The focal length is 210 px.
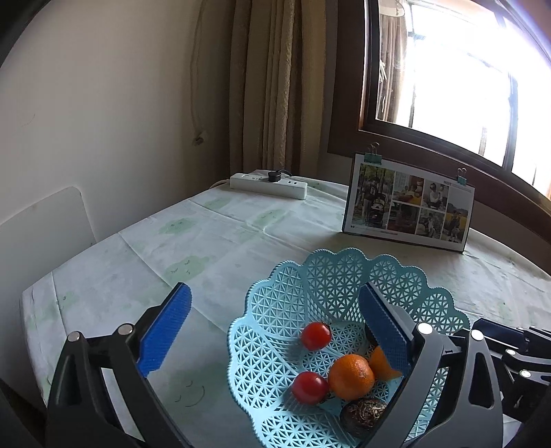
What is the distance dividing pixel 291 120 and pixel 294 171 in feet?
0.653

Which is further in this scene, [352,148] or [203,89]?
[352,148]

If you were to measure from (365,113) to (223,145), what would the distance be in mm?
615

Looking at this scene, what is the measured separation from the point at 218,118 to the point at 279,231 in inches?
24.83

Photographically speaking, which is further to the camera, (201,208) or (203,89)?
(203,89)

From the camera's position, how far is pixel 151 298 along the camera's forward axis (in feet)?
0.676

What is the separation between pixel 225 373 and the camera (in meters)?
0.146

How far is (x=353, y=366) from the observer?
0.120 meters

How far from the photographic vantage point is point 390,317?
0.076 m

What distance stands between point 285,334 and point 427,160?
2.541 ft

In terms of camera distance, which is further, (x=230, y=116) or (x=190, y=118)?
(x=230, y=116)

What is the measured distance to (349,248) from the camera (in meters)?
0.217

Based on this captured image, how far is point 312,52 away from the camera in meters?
0.548

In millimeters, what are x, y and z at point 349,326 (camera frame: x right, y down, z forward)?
(79, 104, 195)

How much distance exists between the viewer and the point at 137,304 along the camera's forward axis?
0.637 ft

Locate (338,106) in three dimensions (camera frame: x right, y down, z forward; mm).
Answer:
(252, -465, 702)

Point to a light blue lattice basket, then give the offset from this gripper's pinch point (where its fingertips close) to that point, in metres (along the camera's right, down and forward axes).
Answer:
[344,262], offset (0.077, 0.004, 0.087)

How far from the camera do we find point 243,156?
0.815 meters
